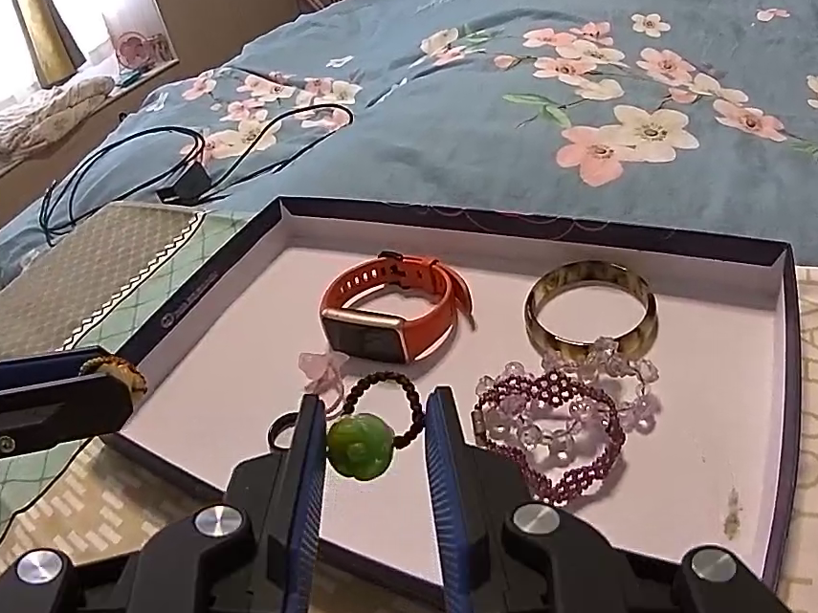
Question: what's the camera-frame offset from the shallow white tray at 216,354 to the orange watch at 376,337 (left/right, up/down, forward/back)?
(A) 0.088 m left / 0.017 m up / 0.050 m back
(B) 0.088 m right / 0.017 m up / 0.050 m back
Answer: B

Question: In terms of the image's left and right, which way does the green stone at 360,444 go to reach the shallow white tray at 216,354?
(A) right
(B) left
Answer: B

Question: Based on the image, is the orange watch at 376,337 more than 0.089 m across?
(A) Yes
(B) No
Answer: B

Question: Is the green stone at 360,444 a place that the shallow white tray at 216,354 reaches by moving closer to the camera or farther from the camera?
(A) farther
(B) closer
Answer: B

